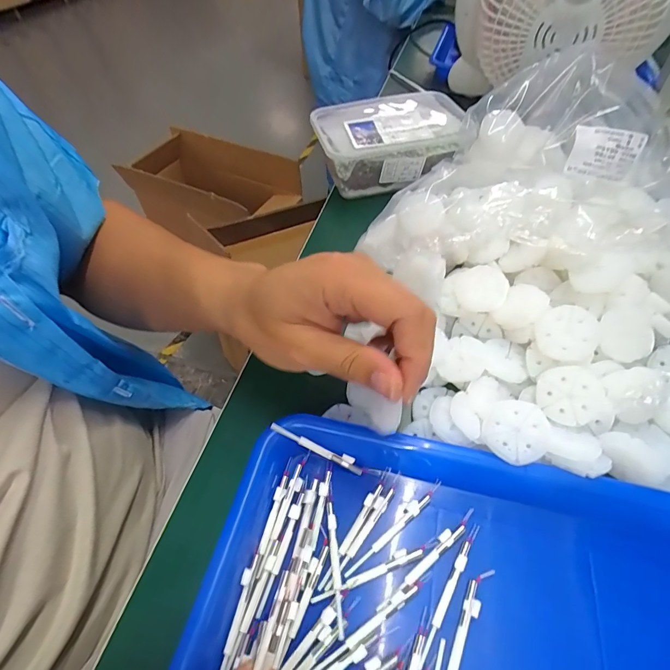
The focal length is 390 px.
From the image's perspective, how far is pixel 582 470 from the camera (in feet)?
0.766

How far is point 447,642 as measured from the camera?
0.678 ft

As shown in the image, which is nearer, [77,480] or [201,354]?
[77,480]

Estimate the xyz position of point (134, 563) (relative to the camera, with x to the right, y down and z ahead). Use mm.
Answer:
(-162, 185, 319)

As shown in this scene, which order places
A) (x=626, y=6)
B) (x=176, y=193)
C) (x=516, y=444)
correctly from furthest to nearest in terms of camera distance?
(x=176, y=193) → (x=626, y=6) → (x=516, y=444)

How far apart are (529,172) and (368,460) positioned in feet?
0.892

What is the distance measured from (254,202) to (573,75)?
3.536 ft

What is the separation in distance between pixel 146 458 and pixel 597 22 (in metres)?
0.673

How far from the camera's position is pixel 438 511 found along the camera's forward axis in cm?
24.8

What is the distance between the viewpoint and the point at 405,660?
7.89 inches

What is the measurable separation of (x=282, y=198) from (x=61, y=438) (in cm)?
104.7

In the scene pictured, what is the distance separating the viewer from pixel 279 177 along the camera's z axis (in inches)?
46.28

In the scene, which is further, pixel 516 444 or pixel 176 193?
pixel 176 193

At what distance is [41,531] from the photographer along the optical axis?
249 millimetres

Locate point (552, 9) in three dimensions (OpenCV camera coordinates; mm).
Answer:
(242, -362, 437)

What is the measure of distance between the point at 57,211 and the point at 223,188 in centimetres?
115.1

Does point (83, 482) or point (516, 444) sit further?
point (83, 482)

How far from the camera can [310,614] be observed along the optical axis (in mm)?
216

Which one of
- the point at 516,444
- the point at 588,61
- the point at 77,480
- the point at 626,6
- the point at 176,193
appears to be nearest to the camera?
the point at 516,444

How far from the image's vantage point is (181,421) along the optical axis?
0.441m

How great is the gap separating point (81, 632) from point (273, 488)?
0.173 meters

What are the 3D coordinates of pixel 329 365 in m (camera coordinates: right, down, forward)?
(-0.003, 0.017, 0.219)

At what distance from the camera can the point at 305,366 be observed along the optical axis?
0.745ft
